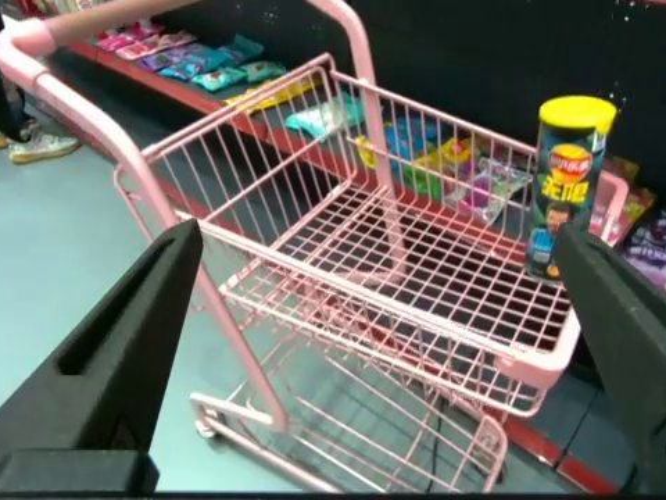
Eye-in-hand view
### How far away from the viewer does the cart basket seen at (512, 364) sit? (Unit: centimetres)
34.3

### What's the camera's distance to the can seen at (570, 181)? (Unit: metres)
0.462

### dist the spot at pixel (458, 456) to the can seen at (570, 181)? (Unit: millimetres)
725

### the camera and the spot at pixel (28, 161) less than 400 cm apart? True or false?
true

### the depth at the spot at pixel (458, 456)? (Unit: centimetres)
96.5

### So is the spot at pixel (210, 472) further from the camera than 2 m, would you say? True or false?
false

